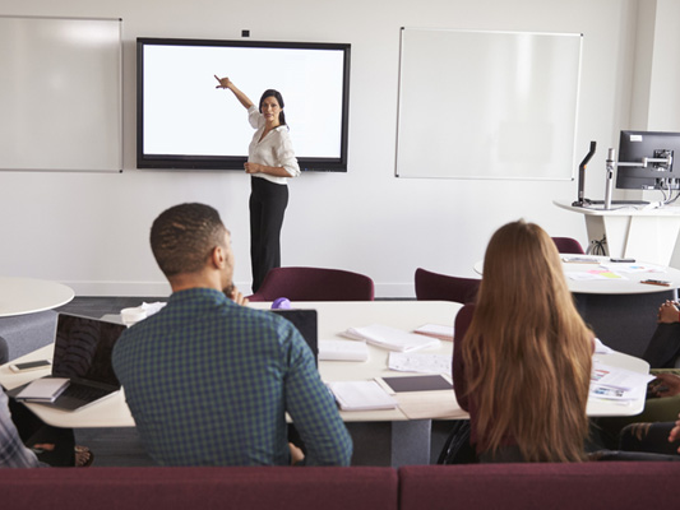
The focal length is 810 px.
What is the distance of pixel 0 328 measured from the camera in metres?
3.68

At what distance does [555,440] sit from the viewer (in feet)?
6.29

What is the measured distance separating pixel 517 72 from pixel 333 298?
380cm

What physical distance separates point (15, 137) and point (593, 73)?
4.86 meters

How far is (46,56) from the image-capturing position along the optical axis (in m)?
6.39

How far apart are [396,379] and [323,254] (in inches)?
178

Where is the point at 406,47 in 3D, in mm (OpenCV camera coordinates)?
(547, -1715, 6714)

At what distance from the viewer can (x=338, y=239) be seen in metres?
6.92

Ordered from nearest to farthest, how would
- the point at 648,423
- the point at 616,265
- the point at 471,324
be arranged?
1. the point at 471,324
2. the point at 648,423
3. the point at 616,265

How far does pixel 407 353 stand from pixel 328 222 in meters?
4.23

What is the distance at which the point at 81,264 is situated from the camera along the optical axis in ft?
22.0

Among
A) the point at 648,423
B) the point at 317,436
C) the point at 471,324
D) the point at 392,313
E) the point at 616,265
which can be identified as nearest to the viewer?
the point at 317,436

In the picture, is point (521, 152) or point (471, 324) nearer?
point (471, 324)

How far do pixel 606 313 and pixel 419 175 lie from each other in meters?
3.06

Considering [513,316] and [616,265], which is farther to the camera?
[616,265]

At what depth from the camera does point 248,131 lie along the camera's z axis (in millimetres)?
6614

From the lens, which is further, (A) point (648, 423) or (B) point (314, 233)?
(B) point (314, 233)

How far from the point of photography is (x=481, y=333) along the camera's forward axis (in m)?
1.99

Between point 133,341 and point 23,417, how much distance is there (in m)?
1.20

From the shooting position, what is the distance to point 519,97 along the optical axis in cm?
692

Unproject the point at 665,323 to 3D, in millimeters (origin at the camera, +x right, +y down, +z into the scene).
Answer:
(1492, 314, 3782)

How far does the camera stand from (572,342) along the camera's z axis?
195 cm

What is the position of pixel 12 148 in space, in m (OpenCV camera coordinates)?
(-2.67, -0.87, 6.48)
